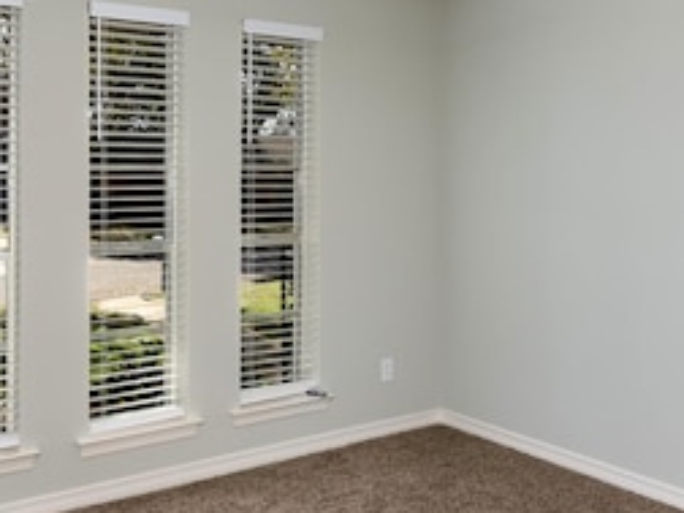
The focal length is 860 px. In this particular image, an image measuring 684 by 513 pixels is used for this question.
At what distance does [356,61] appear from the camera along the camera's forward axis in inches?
181

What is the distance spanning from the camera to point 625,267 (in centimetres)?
410

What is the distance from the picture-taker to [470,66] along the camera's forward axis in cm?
478

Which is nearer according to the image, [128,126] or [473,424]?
[128,126]

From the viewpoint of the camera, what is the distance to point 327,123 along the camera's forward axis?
4.50 m

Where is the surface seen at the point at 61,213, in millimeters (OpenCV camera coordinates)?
(-1207, -191, 3624)

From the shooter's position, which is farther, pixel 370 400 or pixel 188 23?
pixel 370 400

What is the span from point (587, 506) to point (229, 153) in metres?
2.27

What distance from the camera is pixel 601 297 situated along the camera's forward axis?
166 inches

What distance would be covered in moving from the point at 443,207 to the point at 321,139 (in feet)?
3.04

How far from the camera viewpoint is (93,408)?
12.6ft

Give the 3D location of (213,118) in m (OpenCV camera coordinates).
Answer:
(-0.62, -0.67, 4.06)

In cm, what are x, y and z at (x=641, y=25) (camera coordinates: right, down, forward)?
(137, -106, 392)

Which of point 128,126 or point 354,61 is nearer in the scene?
point 128,126

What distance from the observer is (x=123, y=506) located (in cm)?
379

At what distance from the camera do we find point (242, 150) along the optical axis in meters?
4.22

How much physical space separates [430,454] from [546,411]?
0.63m

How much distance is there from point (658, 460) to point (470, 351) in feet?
3.93

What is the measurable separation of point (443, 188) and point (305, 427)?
5.12 feet

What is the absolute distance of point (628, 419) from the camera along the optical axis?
4.13 meters

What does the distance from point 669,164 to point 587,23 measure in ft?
2.67
